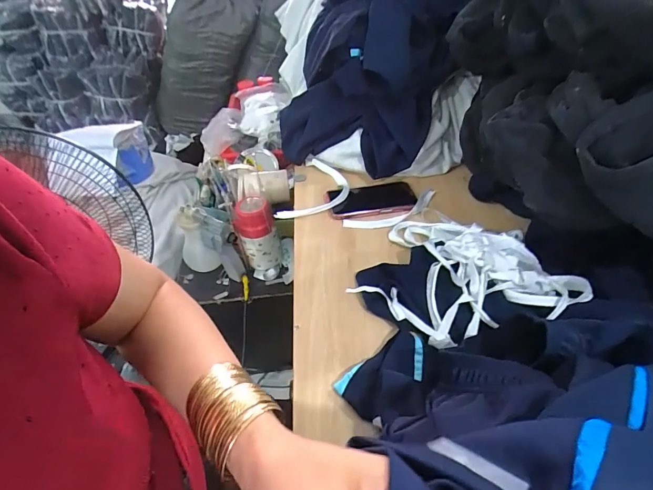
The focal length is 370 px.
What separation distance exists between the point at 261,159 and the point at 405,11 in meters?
0.629

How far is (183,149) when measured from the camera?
6.072 ft

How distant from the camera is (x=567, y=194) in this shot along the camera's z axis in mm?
439

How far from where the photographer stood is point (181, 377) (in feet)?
0.907

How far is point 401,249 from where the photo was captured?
609mm

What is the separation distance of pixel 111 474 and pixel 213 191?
94.3 centimetres

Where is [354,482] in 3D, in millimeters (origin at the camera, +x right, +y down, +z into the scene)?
(14, 117, 183)

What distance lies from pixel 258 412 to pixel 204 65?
2282 millimetres

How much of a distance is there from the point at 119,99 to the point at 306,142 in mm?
1943

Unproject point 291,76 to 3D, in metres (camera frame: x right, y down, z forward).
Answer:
(-0.089, -0.427, 0.942)

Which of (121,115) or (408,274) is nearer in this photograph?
(408,274)

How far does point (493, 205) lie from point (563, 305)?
251 mm

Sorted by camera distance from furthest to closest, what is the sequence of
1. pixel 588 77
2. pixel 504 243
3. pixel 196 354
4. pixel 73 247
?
pixel 504 243 > pixel 588 77 > pixel 196 354 > pixel 73 247

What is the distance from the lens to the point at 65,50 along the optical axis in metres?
2.185

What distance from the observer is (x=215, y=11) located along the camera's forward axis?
5.935 feet

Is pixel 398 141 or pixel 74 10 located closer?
pixel 398 141

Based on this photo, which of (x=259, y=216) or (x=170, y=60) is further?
(x=170, y=60)

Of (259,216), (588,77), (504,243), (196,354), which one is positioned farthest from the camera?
(259,216)

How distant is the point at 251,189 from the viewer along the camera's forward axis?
101.8 centimetres

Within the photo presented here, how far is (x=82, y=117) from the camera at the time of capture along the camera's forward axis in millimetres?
2207

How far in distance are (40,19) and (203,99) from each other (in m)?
0.989

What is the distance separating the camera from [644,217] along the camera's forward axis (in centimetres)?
39.8

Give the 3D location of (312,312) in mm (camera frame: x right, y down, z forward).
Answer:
(-20, 96, 535)
